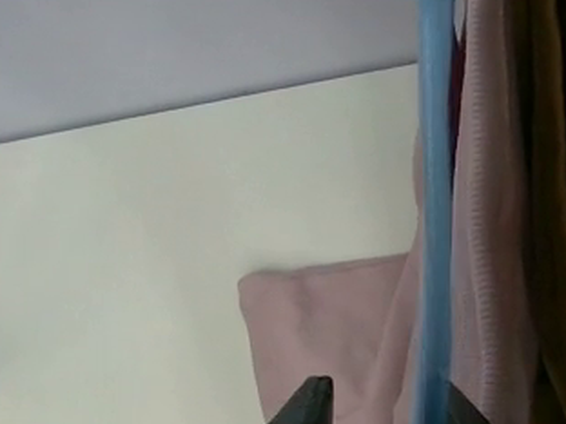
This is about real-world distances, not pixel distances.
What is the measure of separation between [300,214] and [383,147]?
83 millimetres

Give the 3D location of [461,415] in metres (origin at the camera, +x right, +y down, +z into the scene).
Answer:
(0.029, 0.033, 0.111)

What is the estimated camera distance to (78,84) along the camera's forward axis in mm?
572

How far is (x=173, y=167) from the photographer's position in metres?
0.597

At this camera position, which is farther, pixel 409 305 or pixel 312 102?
pixel 312 102

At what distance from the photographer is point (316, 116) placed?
58.2 cm

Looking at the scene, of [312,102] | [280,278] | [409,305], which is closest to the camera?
[409,305]

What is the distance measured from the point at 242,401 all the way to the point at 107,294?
0.456ft

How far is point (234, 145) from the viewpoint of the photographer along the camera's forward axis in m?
0.590

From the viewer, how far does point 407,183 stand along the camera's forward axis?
21.43 inches

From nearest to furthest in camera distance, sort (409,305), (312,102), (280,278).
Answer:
1. (409,305)
2. (280,278)
3. (312,102)

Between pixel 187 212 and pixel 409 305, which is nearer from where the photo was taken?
pixel 409 305

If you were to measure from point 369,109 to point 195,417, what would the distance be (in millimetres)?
272

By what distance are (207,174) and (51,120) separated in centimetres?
13.7

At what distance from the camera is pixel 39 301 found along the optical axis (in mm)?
585

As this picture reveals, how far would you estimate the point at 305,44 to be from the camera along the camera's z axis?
21.55 inches

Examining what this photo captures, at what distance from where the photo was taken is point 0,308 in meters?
0.590

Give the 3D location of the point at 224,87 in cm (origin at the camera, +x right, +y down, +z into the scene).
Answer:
(-4.4, -9.7, 59.4)

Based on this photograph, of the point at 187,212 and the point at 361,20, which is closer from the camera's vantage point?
the point at 361,20

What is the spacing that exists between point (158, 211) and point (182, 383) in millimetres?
139

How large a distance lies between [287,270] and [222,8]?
189 millimetres

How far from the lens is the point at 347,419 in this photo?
1.612 feet

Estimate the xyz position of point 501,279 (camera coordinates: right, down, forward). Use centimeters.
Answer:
(5.2, 1.6, 16.2)
